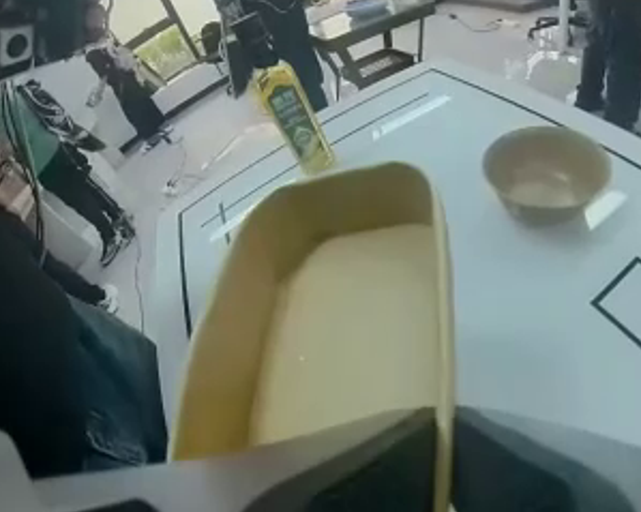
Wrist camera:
Input: Tell me the distance from the viewpoint to the spot at pixel (365, 5).
Output: ~1.504 m.
Input: Measure the straight-line distance from the spot at pixel (556, 123) to the spot at pixel (367, 35).
Output: ~1.442 m.
Input: the depth at the spot at pixel (404, 91)?
Output: ~0.505 m.
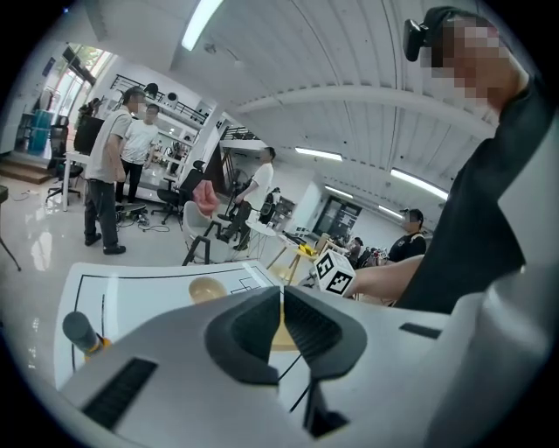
Input: Tell me the distance from the viewpoint to the spot at pixel (361, 196).
Output: ~4.196 m.
Input: Measure the straight-line distance from the spot at pixel (324, 199) to the spot at pixel (347, 193).
Output: ~0.863 m.
Input: the depth at the spot at pixel (261, 232)?
Output: ~1.651 m.
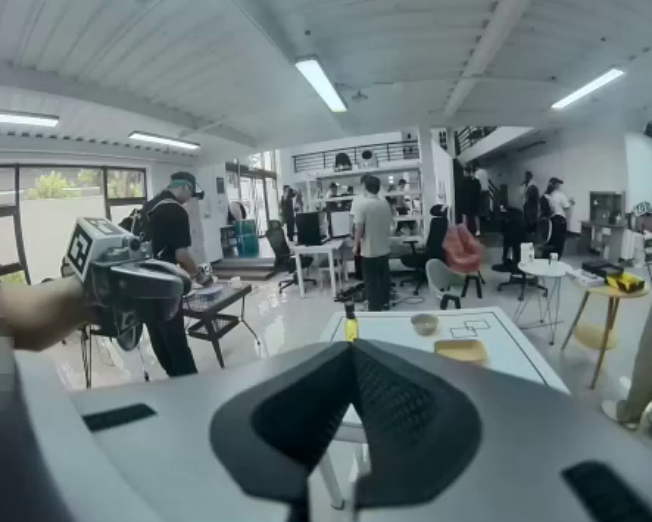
Input: Tell me the distance from the viewpoint to the spot at pixel (523, 116).
Output: ~2.627 m.
Input: Measure the straight-line distance from the spot at pixel (511, 262) to the spot at pixel (233, 359).
Output: ~3.334 m.
Input: the depth at the spot at pixel (262, 184)?
Output: ~5.544 m.
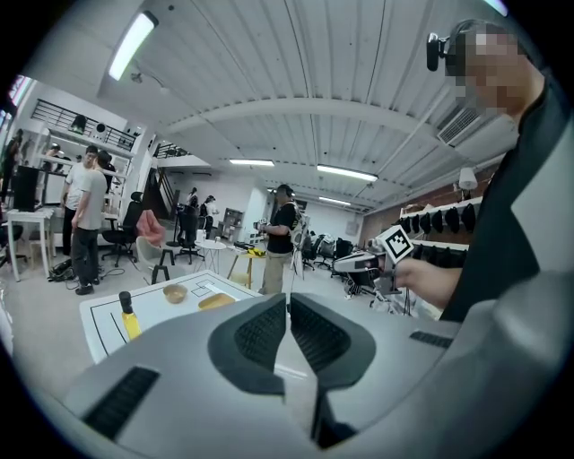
Input: Tell me the distance from the viewpoint to the spot at pixel (163, 259).
Output: ~1.259 m.
Input: Measure the straight-line distance from the spot at pixel (163, 259) to the spot at pixel (334, 108).
Output: ~2.754 m.
Input: the depth at the spot at pixel (165, 222)?
Output: ~3.921 m.
